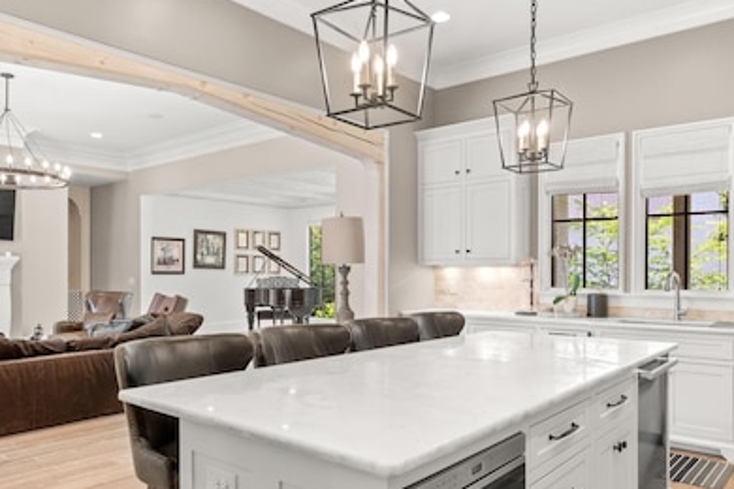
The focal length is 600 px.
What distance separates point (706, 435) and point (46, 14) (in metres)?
4.86

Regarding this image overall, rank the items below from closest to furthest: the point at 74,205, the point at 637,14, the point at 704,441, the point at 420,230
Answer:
the point at 704,441
the point at 637,14
the point at 420,230
the point at 74,205

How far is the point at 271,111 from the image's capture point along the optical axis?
4551 millimetres

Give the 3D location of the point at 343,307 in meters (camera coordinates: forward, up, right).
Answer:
(4.92, -0.53, -0.20)

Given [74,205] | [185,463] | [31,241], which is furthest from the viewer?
[74,205]

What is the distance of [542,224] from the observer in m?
5.43

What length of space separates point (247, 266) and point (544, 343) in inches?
383

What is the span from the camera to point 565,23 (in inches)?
201

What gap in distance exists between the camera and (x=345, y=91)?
523cm

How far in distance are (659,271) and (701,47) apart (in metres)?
1.74

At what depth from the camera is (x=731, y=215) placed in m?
4.57

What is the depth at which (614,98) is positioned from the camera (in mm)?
5180

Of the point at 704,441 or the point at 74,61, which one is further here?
the point at 704,441

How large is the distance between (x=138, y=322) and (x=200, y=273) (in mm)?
5461

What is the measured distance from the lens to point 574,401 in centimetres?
201

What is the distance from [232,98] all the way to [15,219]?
5.75m

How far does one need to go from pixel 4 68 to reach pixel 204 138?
323 cm

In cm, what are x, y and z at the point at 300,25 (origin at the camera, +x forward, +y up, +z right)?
(475, 169, -53)

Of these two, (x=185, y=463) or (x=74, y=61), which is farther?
(x=74, y=61)

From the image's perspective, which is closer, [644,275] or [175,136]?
[644,275]

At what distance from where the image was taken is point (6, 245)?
27.0 feet

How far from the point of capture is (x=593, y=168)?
520 cm

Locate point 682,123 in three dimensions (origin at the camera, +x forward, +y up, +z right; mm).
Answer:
(4832, 932, 2451)
